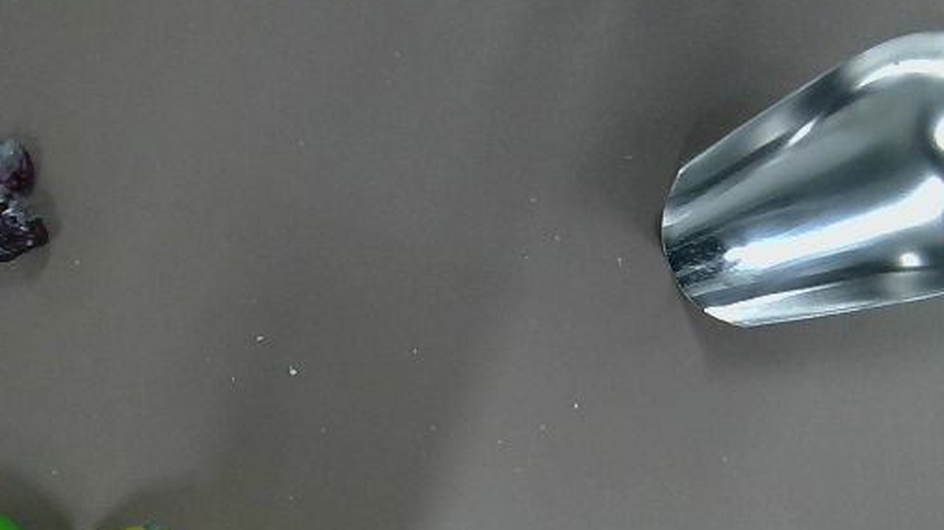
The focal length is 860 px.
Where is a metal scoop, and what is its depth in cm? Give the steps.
Position in the image: (898, 181)
Endpoints: (859, 56), (919, 298)
Apparent size = √((919 - 859)² + (298 - 56)²) = 249 px
True size ≈ 9.5 cm
Depth = focal length · true size / apparent size = 860 · 9.5 / 249 = 32.8 cm
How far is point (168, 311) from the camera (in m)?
0.35
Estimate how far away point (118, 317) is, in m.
0.35
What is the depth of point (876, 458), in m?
0.35
